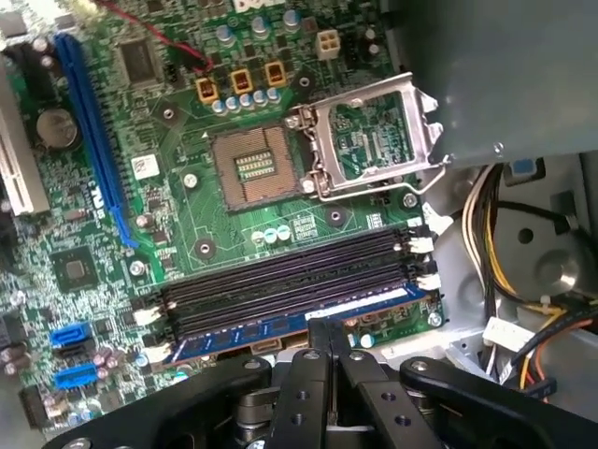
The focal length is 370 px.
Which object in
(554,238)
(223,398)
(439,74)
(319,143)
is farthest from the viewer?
(554,238)

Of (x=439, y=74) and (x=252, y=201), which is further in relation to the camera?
(x=252, y=201)

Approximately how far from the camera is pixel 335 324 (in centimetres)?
15.2

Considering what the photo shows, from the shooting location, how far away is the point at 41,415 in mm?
206

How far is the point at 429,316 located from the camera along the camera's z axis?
216mm

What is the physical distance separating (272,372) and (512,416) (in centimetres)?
6.5

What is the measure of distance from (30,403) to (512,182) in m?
0.305

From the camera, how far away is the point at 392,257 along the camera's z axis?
8.09 inches

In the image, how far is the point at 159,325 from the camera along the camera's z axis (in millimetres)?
195

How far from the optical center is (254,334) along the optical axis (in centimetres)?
18.7

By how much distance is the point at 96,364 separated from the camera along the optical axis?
8.01 inches

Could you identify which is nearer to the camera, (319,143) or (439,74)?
(439,74)

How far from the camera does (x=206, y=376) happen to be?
0.338 ft

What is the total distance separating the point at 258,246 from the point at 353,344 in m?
0.076

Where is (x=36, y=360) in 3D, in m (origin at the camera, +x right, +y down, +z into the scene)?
(-0.147, 0.073, 0.204)

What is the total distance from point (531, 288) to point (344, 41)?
187 mm

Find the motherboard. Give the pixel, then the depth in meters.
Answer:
(188, 235), 0.202 meters

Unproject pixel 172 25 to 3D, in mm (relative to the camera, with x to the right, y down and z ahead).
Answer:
(-66, -106, 191)
